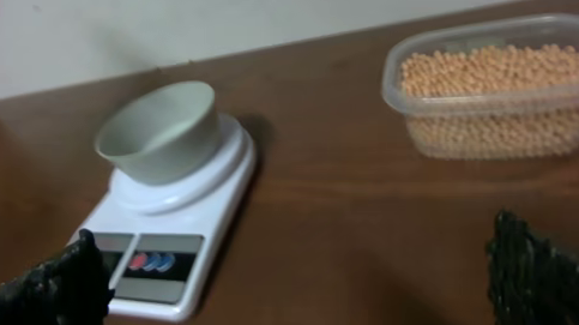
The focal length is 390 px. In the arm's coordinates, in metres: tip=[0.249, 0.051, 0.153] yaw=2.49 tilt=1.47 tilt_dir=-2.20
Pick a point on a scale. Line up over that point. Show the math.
Scale: at (160, 224)
Where the gripper would land: below the picture
Error right in the picture ≈ -0.158 m
Error up in the picture ≈ 0.186 m
Picture right, in the arm's axes = (cos(yaw), sin(yaw)) = (cos(2.49), sin(2.49)) = (-0.795, 0.606)
Picture up, in the arm's axes = (-sin(yaw), cos(yaw)) = (-0.606, -0.795)
Move = error right × picture right + error up × picture up = -0.158 × (-0.795, 0.606) + 0.186 × (-0.606, -0.795) = (0.013, -0.244) m
New position = tip + move = (0.249, 0.051) + (0.013, -0.244) = (0.262, -0.193) m
Length of the move = √(0.013² + (-0.244)²) = 0.244 m
Lined up before moving (within 0.02 m)? 0.244 ≥ 0.02, so no
